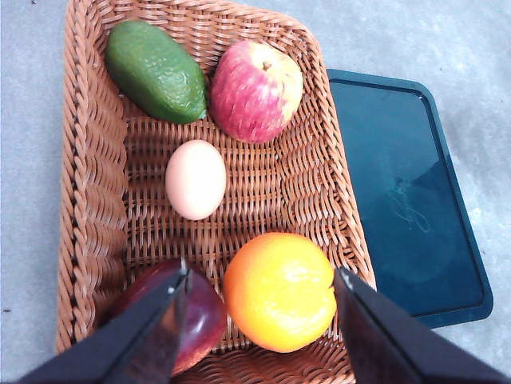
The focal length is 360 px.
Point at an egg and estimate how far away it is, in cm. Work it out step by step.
Pixel: (196, 178)
Opposite edges: (196, 140), (196, 220)
Size in pixels = 220 - 140 = 80 px
Physical size: about 5.8 cm
Distance from the camera = focal length * physical size / size in pixels = 360 * 5.8 / 80 = 26.1 cm
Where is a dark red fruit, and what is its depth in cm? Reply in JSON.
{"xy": [200, 316], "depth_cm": 20.3}
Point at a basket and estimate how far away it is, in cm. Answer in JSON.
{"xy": [89, 200], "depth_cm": 21.2}
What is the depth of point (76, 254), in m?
0.195
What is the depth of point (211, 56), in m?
0.318
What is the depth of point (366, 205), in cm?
35.9
